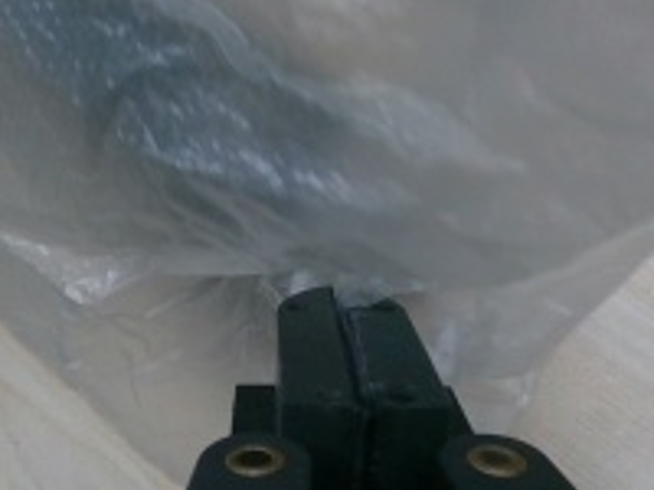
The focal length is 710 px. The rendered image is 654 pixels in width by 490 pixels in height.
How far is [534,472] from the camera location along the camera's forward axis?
0.070 metres

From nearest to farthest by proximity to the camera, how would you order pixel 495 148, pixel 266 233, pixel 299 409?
pixel 299 409 < pixel 266 233 < pixel 495 148

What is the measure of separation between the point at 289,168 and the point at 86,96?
0.058m

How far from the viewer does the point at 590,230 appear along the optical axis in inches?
8.28

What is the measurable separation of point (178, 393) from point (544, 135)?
5.05 inches

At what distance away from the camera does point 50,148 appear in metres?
0.192

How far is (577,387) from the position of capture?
0.636 feet

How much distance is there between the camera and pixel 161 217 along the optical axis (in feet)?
0.608

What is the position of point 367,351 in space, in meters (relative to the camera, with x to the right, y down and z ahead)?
(0.005, 0.014, 0.090)

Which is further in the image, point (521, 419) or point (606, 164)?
point (606, 164)

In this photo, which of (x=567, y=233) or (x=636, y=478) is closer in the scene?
(x=636, y=478)

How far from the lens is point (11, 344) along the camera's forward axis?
212mm

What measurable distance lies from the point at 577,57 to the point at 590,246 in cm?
5.9

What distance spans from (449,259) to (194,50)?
3.42 inches

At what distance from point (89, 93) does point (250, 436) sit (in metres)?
0.139

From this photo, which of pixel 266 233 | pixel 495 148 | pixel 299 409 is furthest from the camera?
pixel 495 148

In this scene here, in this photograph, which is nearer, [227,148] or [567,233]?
[227,148]

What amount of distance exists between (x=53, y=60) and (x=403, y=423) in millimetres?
155

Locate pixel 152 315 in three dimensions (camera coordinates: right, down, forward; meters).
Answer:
(-0.049, 0.020, 0.195)

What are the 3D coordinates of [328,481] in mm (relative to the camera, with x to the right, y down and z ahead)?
(0, 26, 78)

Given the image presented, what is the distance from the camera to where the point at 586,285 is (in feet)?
0.673

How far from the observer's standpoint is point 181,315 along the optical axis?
195mm

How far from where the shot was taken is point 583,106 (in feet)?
0.721
